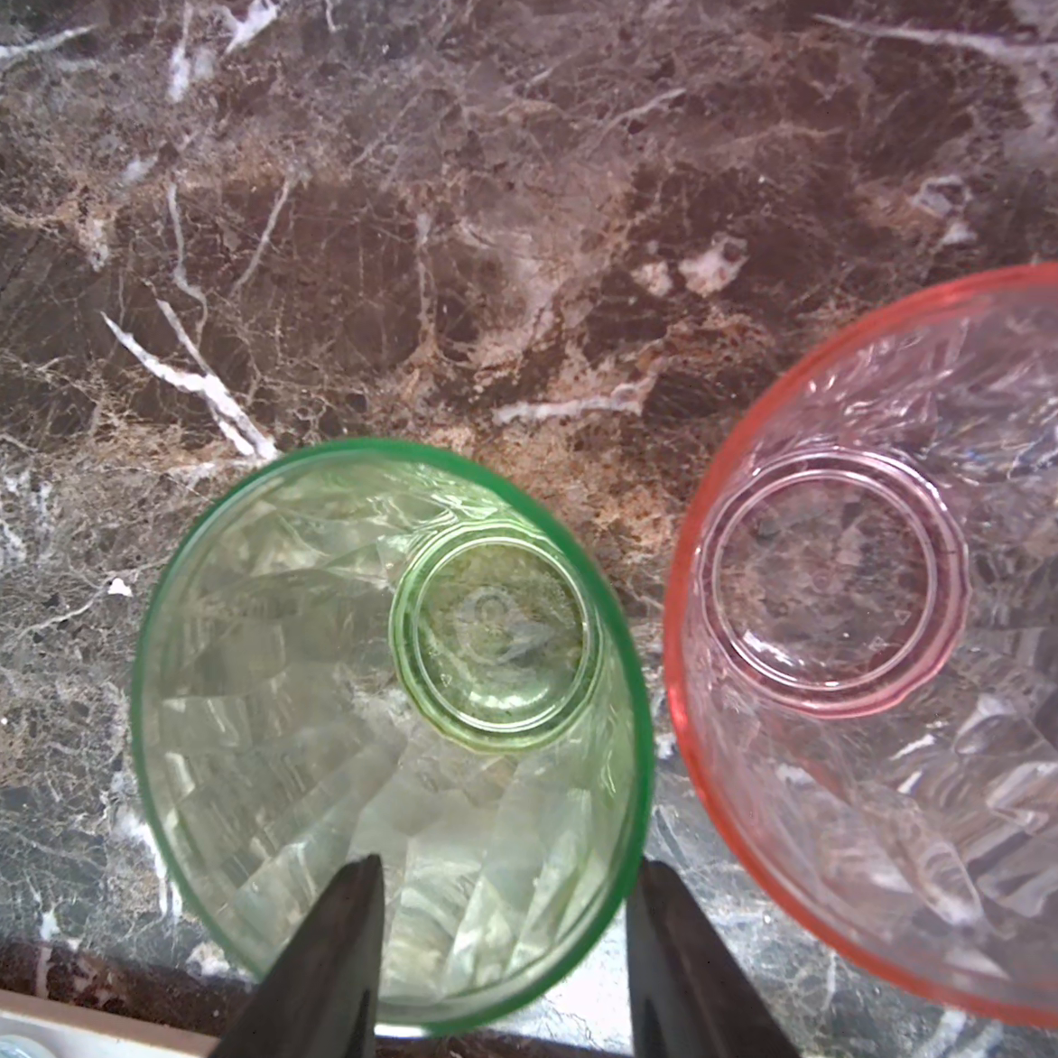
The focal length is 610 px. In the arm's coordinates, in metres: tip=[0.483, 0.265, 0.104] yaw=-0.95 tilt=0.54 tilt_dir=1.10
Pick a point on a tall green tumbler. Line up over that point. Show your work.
Tall green tumbler: pixel (390, 688)
Going straight down, the gripper lands at: (568, 738)
Gap right in the image ~ -0.053 m
Gap up in the image ~ 0.011 m
Image right, in the arm's axes = (cos(yaw), sin(yaw)) = (cos(-0.95), sin(-0.95)) = (0.582, -0.813)
Image up, in the arm's axes = (-sin(yaw), cos(yaw)) = (0.813, 0.582)
Move = gap right * image right + gap up * image up = -0.053 * (0.582, -0.813) + 0.011 * (0.813, 0.582) = (-0.022, 0.049) m
Goal = tip + move = (0.483, 0.265) + (-0.022, 0.049) = (0.461, 0.314) m
Length of the move = sqrt((-0.022)**2 + 0.049**2) = 0.054 m
Lined up before moving (within 0.02 m)? 0.054 >= 0.02, so no
